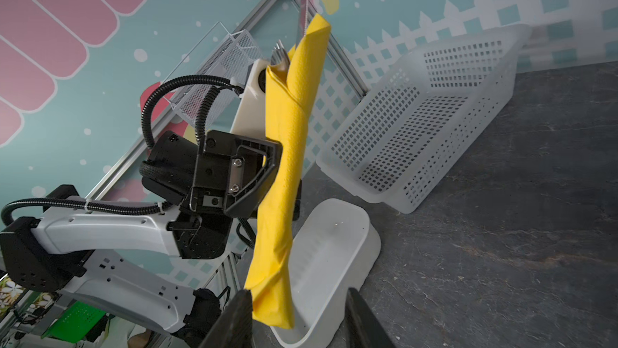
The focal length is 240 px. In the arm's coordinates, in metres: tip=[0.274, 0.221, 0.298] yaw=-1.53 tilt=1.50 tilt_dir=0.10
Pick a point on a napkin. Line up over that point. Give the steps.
Napkin: at (288, 159)
Going straight down, the gripper lands: below the picture
Offset right in the picture ≈ 0.012 m
Offset up in the picture ≈ 0.071 m
Picture right, in the arm's axes = (cos(yaw), sin(yaw)) = (cos(-1.53), sin(-1.53)) = (0.041, -0.999)
Picture up, in the arm's axes = (-sin(yaw), cos(yaw)) = (0.999, 0.041)
Move = offset right × picture right + offset up × picture up = 0.012 × (0.041, -0.999) + 0.071 × (0.999, 0.041) = (0.071, -0.009) m
New position = tip + move = (0.274, 0.221) + (0.071, -0.009) = (0.345, 0.212) m
Length of the move = √(0.071² + (-0.009)²) = 0.072 m
Already lined up (within 0.02 m)? 0.072 ≥ 0.02, so no
